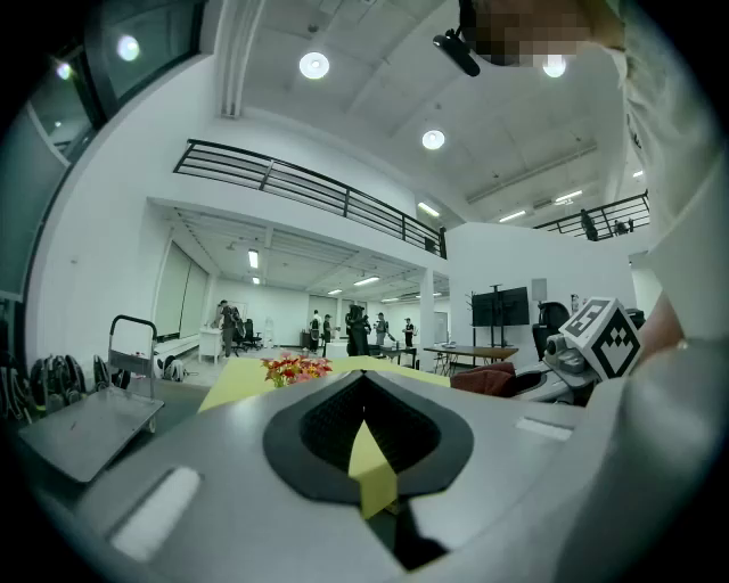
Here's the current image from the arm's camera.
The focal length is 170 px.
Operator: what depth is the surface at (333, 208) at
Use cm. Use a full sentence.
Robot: The surface at (333, 208) lies at roughly 307.6 cm from the camera.
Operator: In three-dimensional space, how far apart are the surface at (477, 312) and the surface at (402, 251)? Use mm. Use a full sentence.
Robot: In the real scene, the surface at (477, 312) and the surface at (402, 251) are separated by 2133 mm, point to point.
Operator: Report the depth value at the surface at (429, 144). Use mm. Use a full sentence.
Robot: The camera is separated from the surface at (429, 144) by 3217 mm.
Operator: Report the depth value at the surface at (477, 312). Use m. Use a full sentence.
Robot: The distance from the camera to the surface at (477, 312) is 3.340 m.
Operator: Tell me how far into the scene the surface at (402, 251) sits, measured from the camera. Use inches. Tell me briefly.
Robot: The surface at (402, 251) is at a depth of 140.0 in.
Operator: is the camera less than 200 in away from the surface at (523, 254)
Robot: Yes.
